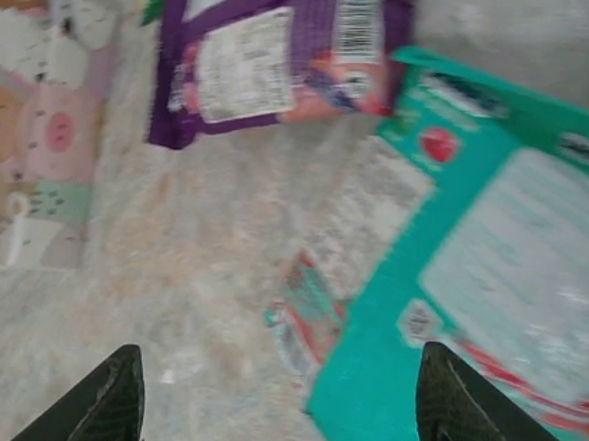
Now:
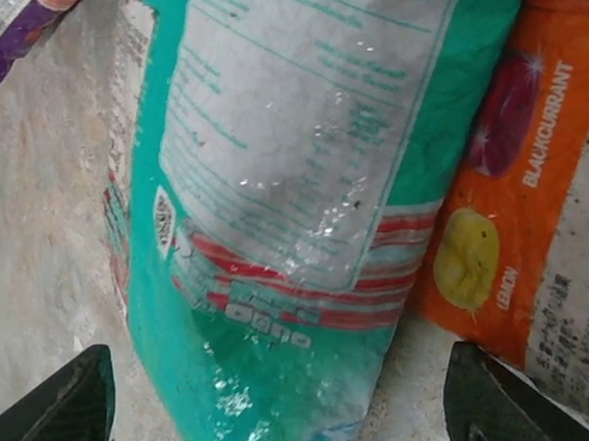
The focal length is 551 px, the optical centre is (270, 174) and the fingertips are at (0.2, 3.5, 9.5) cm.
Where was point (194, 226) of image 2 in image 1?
[467, 338]
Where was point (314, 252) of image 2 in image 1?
[559, 377]
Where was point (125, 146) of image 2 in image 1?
[346, 250]
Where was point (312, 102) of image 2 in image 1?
out of view
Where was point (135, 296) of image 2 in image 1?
[340, 364]
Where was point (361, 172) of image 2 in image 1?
out of view
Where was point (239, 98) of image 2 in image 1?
[534, 275]
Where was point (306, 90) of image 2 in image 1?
out of view
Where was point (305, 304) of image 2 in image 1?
[537, 406]
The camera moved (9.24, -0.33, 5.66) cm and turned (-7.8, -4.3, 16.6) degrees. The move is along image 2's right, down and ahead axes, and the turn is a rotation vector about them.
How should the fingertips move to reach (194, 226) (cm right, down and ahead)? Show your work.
Same point in image 1: (467, 338)
Lens distortion: small
Corrected for the turn = (467, 338) rotated by (7.8, 4.3, -16.6) degrees = (538, 195)
Disparity in x = 538 - 194 = 344 px
Pixels from centre = 538 - 270 = 268 px
Depth = (focal length · move right - pixels from centre · move ahead) / disparity = (551 · 9.24 - 268 · 5.66) / 344 = (5091.24 - 1516.88) / 344 = 3574.36 / 344 = 10.4 cm
Right of the camera = (x - centre x) · depth / focal length = (194 - 270) · 10.4 / 551 = -1.4 cm
Down from the camera = (y - centre y) · depth / focal length = (226 - 174) · 10.4 / 551 = 1.0 cm
Offset = (right, down, depth) - fingertips = (-1.4, 1.0, 10.4) - (0.2, 3.5, 9.5) = (-1.6, -2.5, 0.9) cm
Between the fingers? no
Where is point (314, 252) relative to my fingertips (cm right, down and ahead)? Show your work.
Same point in image 1: (559, 377)
Lens distortion: small
Corrected for the turn = (559, 377) rotated by (7.8, 4.3, -16.6) degrees = (641, 207)
Disparity in x = 641 - 314 = 327 px
Pixels from centre = 641 - 270 = 371 px
Depth = (focal length · move right - pixels from centre · move ahead) / disparity = (551 · 9.24 - 371 · 5.66) / 327 = (5091.24 - 2099.86) / 327 = 2991.38 / 327 = 9.1 cm
Right of the camera = (x - centre x) · depth / focal length = (314 - 270) · 9.1 / 551 = 0.7 cm
Down from the camera = (y - centre y) · depth / focal length = (252 - 174) · 9.1 / 551 = 1.3 cm
Offset = (right, down, depth) - fingertips = (0.7, 1.3, 9.1) - (0.2, 3.5, 9.5) = (0.5, -2.2, -0.4) cm
Between the fingers? no
